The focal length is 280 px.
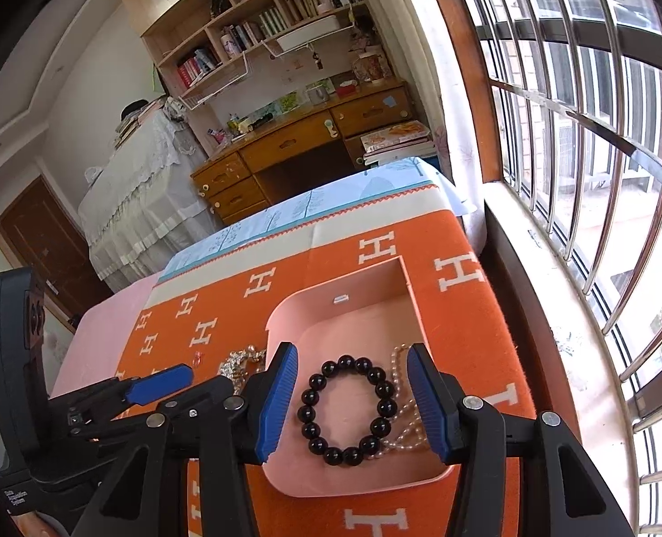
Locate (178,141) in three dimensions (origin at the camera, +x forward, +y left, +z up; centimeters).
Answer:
(158.1, 110.2, 91.2)

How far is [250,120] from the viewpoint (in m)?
1.835

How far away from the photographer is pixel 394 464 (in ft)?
0.546

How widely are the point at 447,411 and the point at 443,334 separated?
18.2 cm

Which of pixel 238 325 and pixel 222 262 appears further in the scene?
pixel 222 262

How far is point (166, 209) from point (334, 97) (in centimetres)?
128.9

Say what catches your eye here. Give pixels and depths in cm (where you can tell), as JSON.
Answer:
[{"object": "black bead bracelet", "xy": [347, 410]}, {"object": "pink open box", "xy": [362, 321], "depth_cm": 27.6}, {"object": "thin pearl chain", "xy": [410, 446]}]

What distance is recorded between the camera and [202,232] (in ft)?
5.742

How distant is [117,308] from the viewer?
1.031m

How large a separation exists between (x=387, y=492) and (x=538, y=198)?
3.313 ft

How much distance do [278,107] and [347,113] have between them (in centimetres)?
85.8

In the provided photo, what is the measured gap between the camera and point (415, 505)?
137 millimetres

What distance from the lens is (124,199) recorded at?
5.696 ft

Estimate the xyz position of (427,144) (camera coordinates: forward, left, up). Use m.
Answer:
(0.936, -0.365, 0.486)

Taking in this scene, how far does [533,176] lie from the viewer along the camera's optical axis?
0.717m

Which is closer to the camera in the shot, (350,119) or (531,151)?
(531,151)

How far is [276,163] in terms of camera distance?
1.447 m

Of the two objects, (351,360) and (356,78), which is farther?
(356,78)
